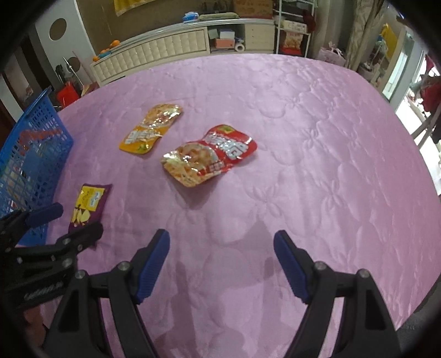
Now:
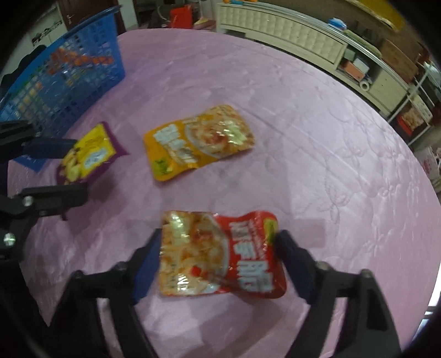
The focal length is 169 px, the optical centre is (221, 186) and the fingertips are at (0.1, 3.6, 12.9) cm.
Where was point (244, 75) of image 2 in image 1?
[152, 89]
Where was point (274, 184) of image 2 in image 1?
[207, 115]
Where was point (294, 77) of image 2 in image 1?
[182, 71]
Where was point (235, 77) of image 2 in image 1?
[148, 93]
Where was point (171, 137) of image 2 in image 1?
[136, 135]
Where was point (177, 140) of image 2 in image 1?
[141, 132]
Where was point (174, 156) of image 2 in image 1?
[145, 140]
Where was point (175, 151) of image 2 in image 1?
[144, 138]
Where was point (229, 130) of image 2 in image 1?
[166, 111]
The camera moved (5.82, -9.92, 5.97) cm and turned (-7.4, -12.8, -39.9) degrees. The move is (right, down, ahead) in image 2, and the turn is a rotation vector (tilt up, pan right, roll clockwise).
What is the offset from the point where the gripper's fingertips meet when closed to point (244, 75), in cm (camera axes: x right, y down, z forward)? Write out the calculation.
Same point in image 1: (152, 89)
Lens distortion: noticeable, but triangulation still works here
Corrected for the turn = (152, 89) rotated by (7.4, 12.8, 39.9) degrees = (276, 50)
Disparity in x = 276 - 244 = 32 px
Pixels from centre = 276 - 221 = 55 px
Depth = (focal length · move right - pixels from centre · move ahead) / disparity = (169 · 5.82 - 55 · 5.97) / 32 = (983.58 - 328.35) / 32 = 655.23 / 32 = 20.5 cm
Right of the camera ≈ 3.4 cm
Down from the camera ≈ -16.2 cm
From the fingertips = (right, down, depth) - fingertips = (3.4, -16.2, 20.5) - (0.1, 3.6, 12.9) = (3.3, -19.8, 7.6) cm
Would the fingertips close on that exact spot? no
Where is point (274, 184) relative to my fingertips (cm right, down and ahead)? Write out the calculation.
Same point in image 1: (207, 115)
Lens distortion: too large to triangulate
Depth by eye ≈ 14.5 cm
Right of the camera ≈ 4.8 cm
Down from the camera ≈ -0.3 cm
From the fingertips = (right, down, depth) - fingertips = (4.8, -0.3, 14.5) - (0.1, 3.6, 12.9) = (4.7, -3.9, 1.6) cm
Would the fingertips close on that exact spot? no
